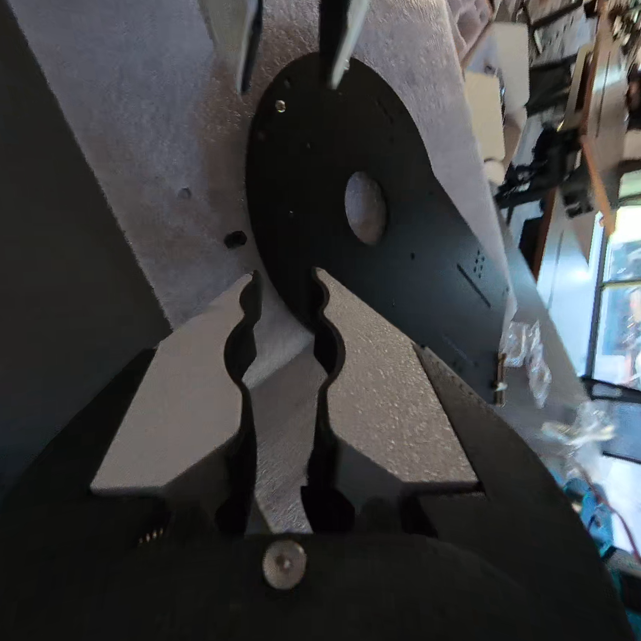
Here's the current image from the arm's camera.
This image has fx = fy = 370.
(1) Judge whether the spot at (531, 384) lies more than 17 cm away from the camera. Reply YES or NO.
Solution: YES.
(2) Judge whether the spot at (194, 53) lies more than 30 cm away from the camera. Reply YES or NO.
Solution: NO.
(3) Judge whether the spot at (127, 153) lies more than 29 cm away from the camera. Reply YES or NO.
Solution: NO.
